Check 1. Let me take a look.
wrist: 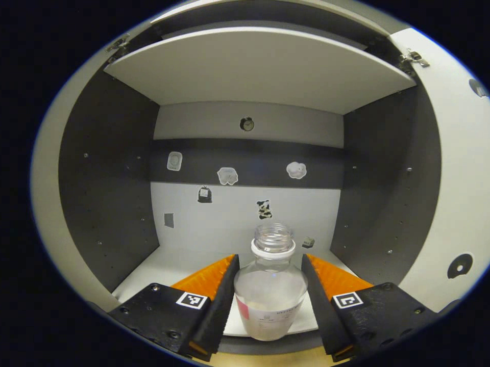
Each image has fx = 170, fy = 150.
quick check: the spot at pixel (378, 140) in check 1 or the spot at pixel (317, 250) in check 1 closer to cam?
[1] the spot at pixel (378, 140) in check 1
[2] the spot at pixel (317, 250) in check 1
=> [1]
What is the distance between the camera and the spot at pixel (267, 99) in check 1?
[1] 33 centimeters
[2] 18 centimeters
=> [1]
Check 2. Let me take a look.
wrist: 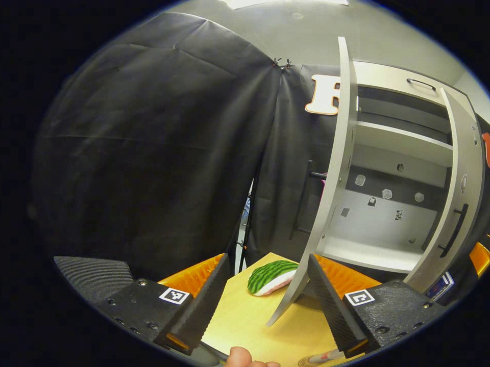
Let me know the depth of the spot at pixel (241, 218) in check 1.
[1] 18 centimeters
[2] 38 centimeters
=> [2]
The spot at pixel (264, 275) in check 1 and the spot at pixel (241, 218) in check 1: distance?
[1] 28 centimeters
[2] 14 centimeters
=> [1]
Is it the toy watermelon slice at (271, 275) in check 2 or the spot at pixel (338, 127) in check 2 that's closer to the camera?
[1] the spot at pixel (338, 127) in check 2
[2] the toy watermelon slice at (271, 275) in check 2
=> [1]
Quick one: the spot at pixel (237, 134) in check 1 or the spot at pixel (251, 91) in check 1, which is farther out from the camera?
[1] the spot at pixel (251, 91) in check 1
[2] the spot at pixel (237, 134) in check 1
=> [2]
